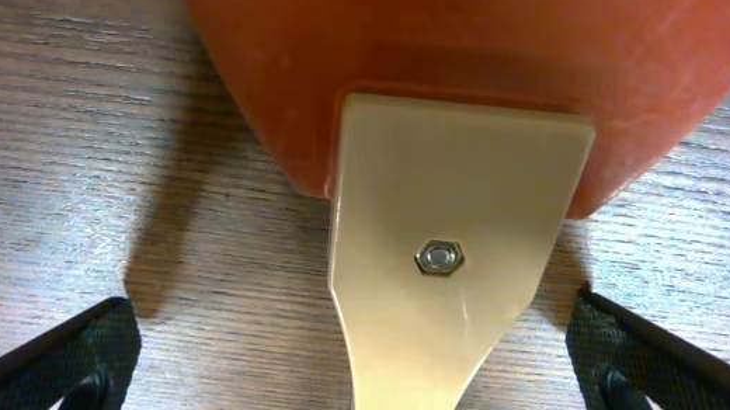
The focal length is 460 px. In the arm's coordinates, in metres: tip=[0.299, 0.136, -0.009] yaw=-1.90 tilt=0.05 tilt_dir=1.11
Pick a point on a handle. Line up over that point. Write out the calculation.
Handle: at (447, 271)
Going straight down, the gripper lands at: (352, 319)
Gap right in the picture ≈ 0.016 m
Gap up in the picture ≈ 0.024 m
Picture right, in the arm's axes = (cos(yaw), sin(yaw)) = (cos(-1.90), sin(-1.90)) = (-0.323, -0.946)
Picture up, in the arm's axes = (-sin(yaw), cos(yaw)) = (0.946, -0.323)
Move = gap right × picture right + gap up × picture up = 0.016 × (-0.323, -0.946) + 0.024 × (0.946, -0.323) = (0.018, -0.023) m
Target = tip + move = (0.299, 0.136) + (0.018, -0.023) = (0.317, 0.113) m
Length of the move = √(0.018² + (-0.023)²) = 0.029 m
Lined up before moving (within 0.02 m)? 0.029 ≥ 0.02, so no
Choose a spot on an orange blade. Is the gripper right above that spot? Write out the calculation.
Orange blade: at (468, 3)
Going straight down, the gripper lands at: (352, 319)
Gap right in the picture ≈ 0.015 m
Gap up in the picture ≈ 0.064 m
Picture right, in the arm's axes = (cos(yaw), sin(yaw)) = (cos(-1.90), sin(-1.90)) = (-0.323, -0.946)
Picture up, in the arm's axes = (-sin(yaw), cos(yaw)) = (0.946, -0.323)
Move = gap right × picture right + gap up × picture up = 0.015 × (-0.323, -0.946) + 0.064 × (0.946, -0.323) = (0.056, -0.035) m
Target = tip + move = (0.299, 0.136) + (0.056, -0.035) = (0.355, 0.101) m
Length of the move = √(0.056² + (-0.035)²) = 0.066 m
Lined up (within 0.02 m)? 0.066 ≥ 0.02, so no
